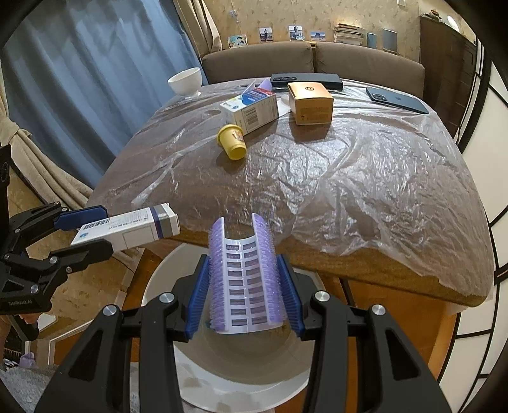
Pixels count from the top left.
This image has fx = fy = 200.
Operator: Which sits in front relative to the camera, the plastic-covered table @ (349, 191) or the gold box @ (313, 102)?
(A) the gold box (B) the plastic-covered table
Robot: B
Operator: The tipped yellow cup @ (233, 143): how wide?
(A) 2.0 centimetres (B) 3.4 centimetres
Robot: B
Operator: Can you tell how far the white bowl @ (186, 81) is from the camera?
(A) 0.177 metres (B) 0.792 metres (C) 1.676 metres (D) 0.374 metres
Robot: D
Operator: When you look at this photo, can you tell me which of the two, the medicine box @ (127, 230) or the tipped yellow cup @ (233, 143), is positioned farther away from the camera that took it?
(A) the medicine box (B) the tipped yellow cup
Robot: B
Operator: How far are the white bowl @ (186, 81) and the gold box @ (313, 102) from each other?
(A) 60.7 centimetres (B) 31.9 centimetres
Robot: B
